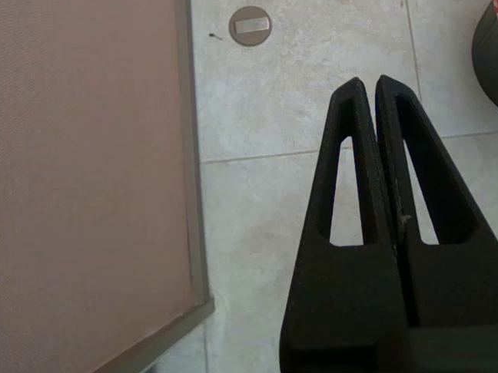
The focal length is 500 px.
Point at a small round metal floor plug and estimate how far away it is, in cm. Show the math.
Pixel: (249, 28)
Opposite edges: (229, 26), (271, 26)
Size in the image = 271 − 229 = 42 px
Real size ≈ 5.9 cm
Distance = focal length × real size ÷ size in the image = 500 × 5.9 ÷ 42 = 70.2 cm
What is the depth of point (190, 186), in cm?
58.8
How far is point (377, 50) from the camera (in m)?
0.698
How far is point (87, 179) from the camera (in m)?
0.392
